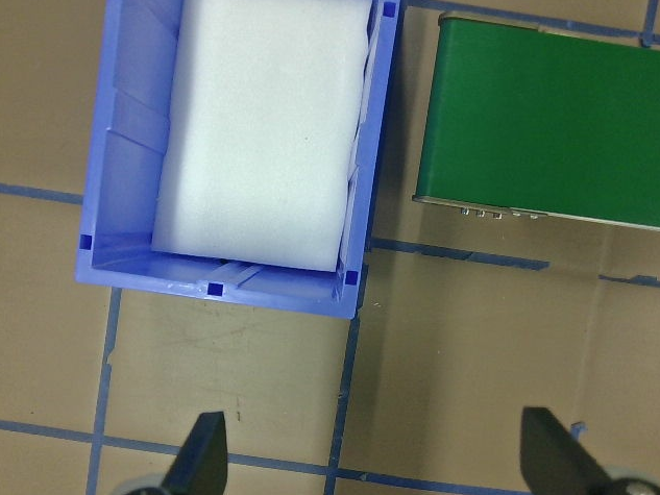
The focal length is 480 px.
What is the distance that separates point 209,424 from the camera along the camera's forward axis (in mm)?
131

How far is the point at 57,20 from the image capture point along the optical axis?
0.471 metres

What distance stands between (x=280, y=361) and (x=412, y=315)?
13.9 cm

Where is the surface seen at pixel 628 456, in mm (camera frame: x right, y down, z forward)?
(304, 213, 487)

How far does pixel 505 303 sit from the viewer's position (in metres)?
0.480

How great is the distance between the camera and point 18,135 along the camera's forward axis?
1.565 feet

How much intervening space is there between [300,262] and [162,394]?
20.0 cm

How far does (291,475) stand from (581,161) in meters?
0.404

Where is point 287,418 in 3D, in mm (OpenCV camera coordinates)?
(-43, 173, 488)

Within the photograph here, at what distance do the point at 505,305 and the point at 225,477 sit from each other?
39.6cm

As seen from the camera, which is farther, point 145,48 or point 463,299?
point 463,299

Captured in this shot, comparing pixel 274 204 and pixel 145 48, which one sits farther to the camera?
pixel 274 204

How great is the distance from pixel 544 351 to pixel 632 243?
0.138 metres

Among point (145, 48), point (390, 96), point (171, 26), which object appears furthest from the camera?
point (390, 96)

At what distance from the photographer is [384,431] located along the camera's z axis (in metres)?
0.487

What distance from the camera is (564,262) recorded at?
1.567ft

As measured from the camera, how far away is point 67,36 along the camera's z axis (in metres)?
0.472

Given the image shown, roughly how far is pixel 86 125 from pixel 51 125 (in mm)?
34

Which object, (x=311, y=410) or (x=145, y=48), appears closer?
(x=145, y=48)

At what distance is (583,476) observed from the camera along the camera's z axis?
0.107 m

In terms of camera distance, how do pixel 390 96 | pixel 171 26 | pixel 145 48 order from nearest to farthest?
pixel 145 48, pixel 171 26, pixel 390 96

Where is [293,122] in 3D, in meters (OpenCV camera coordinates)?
(-0.034, -0.115, 0.444)

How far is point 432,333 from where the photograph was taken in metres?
0.482
